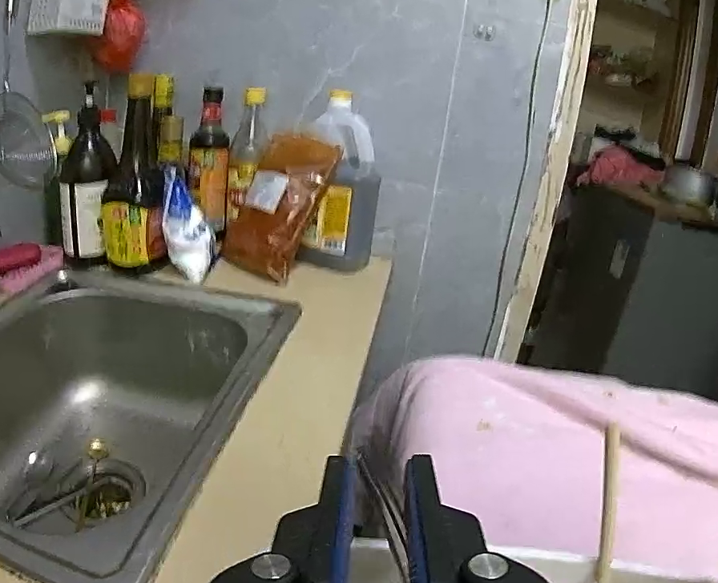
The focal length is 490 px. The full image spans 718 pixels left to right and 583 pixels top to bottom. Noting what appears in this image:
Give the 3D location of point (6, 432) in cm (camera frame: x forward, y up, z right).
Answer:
(44.9, -15.2, -41.5)

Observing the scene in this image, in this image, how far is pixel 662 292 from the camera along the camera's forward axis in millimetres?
1084

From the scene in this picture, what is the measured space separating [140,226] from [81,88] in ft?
1.012

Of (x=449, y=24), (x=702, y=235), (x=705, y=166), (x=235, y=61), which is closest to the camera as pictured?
(x=449, y=24)

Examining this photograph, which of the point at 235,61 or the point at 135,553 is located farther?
the point at 235,61

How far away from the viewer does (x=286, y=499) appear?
1.001 feet

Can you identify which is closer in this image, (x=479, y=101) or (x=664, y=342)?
(x=479, y=101)

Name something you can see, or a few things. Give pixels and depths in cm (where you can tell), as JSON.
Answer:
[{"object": "doorway", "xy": [707, 166]}, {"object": "metal fork", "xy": [392, 550]}, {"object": "pink cloth", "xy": [530, 446], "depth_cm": 37.4}, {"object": "steel sink", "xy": [82, 382], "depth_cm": 57.9}]

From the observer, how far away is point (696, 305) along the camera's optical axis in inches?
42.87

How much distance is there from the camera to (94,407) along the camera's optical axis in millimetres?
577

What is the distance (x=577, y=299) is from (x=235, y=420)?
1.299m

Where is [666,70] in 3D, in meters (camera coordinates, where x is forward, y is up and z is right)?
(1.627, 0.977, 1.270)

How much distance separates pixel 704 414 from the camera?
0.417 metres

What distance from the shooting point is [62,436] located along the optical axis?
52.0 cm

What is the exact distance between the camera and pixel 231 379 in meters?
0.428

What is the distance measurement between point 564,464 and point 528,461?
3.2 centimetres

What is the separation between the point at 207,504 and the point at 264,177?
47.0 cm

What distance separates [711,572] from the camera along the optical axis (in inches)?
9.90
